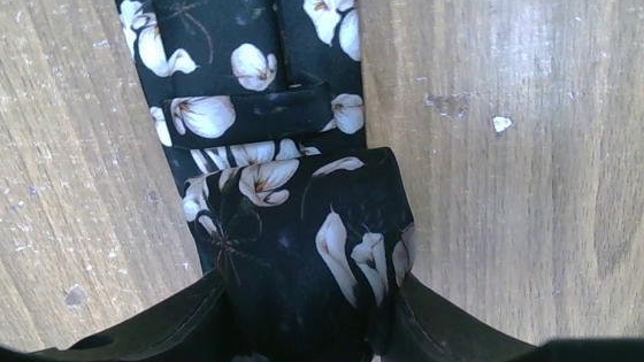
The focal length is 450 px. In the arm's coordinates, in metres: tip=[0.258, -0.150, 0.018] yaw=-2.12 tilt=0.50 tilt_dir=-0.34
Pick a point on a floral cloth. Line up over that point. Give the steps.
Floral cloth: pixel (240, 20)
Going straight down, the gripper lands at: (314, 257)
Offset right in the picture ≈ -0.015 m
Offset up in the picture ≈ 0.073 m
Picture right, in the arm's axes = (cos(yaw), sin(yaw)) = (cos(-2.12), sin(-2.12)) = (-0.522, -0.853)
Picture up, in the arm's axes = (-sin(yaw), cos(yaw)) = (0.853, -0.522)
Move = offset right × picture right + offset up × picture up = -0.015 × (-0.522, -0.853) + 0.073 × (0.853, -0.522) = (0.070, -0.025) m
New position = tip + move = (0.258, -0.150) + (0.070, -0.025) = (0.328, -0.175) m
Distance to move = √(0.070² + (-0.025)²) = 0.074 m
Lined up before the move (within 0.02 m)? 0.074 ≥ 0.02, so no
